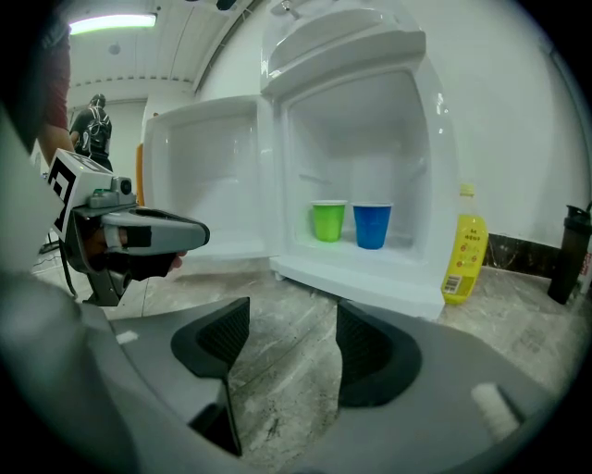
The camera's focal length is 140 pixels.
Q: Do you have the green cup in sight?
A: Yes
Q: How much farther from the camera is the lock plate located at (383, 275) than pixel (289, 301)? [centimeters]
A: I don't see any lock plate in this image.
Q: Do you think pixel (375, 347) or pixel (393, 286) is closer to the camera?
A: Pixel (375, 347), by the look of it.
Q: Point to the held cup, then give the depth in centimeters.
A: I don't see any held cup in this image.
